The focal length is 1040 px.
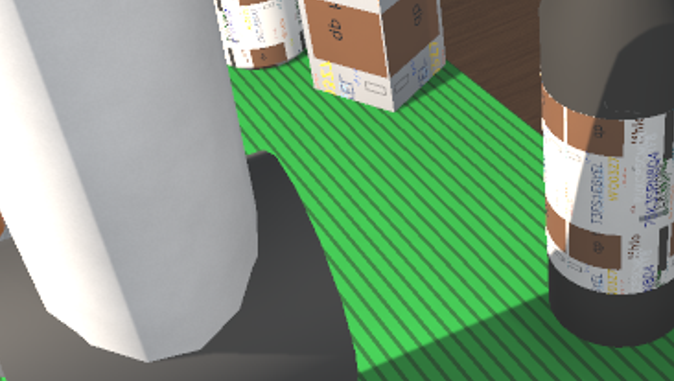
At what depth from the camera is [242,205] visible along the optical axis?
0.35 m

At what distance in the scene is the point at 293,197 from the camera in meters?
0.38

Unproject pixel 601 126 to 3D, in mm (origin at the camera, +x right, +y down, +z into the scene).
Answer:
(120, -29, 464)

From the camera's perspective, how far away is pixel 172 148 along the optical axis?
300 millimetres

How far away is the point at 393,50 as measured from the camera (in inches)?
28.47

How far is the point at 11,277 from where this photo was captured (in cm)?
36.9

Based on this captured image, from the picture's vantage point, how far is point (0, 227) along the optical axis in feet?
1.85

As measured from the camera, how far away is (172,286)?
33.6 centimetres

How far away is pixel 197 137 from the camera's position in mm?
305

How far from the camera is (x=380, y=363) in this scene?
1.870ft

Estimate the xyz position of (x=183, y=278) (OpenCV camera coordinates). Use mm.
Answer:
(-48, 27, 336)
